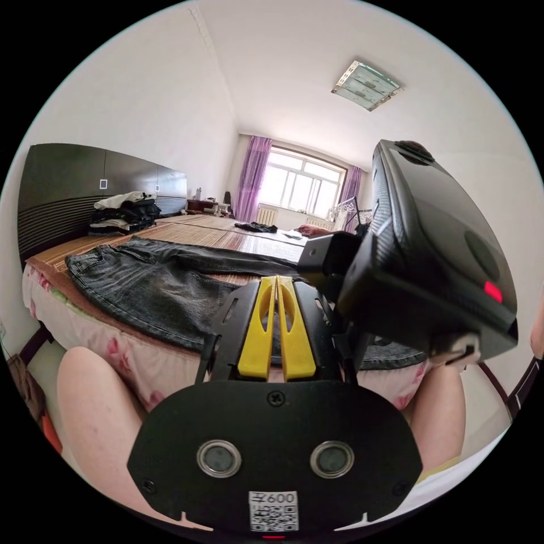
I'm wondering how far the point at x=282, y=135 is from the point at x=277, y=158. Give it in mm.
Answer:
713 mm.
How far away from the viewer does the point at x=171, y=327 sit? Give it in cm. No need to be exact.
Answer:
31 cm.
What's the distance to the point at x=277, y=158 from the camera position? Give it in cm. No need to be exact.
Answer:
398 cm.
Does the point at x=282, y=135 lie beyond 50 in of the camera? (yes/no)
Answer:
Yes.
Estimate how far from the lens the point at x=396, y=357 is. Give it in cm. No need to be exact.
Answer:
35 cm.
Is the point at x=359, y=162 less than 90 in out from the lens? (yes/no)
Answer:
No.
